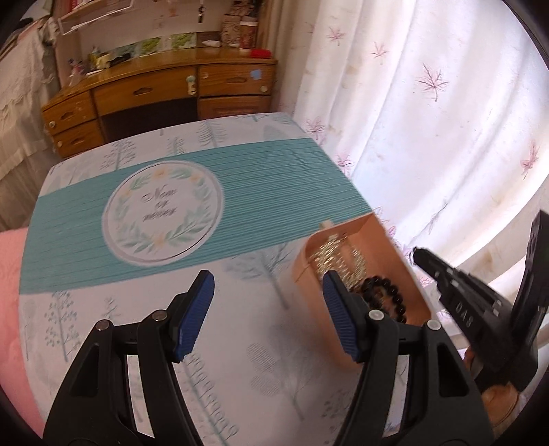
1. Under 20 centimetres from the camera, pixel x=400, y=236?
nope
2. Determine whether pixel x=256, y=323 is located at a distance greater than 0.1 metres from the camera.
yep
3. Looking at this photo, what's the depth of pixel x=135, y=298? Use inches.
8.1
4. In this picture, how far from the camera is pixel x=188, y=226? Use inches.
11.0
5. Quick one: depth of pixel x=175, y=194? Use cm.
31.1
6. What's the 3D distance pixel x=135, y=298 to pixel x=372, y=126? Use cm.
62.8
